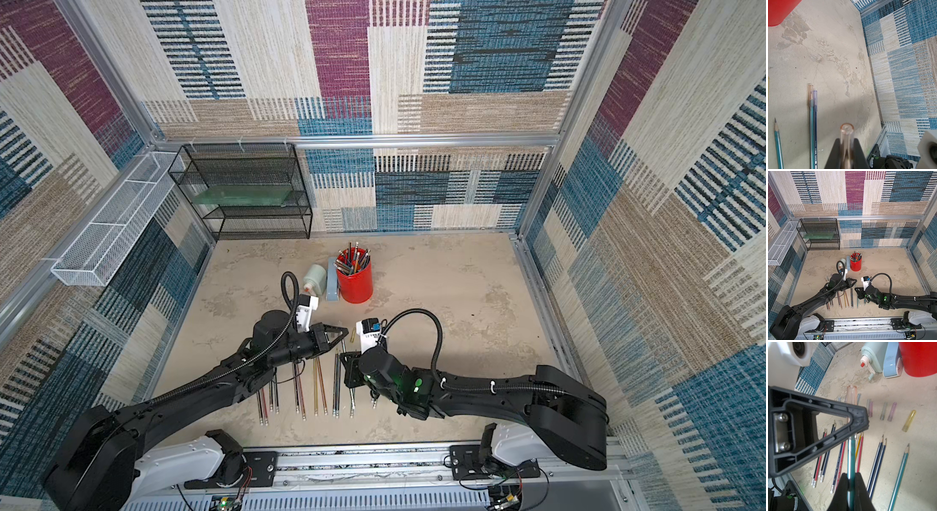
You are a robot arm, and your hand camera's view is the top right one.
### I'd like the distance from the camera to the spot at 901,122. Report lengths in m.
That's 0.661 m.

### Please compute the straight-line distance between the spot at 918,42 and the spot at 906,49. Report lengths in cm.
Best guess: 6.2 cm.

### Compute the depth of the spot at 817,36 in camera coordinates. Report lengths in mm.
Maybe 313 mm.

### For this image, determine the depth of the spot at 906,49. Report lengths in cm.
Somewhere near 62.4 cm.

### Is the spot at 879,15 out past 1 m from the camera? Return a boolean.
False

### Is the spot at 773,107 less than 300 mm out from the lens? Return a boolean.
True

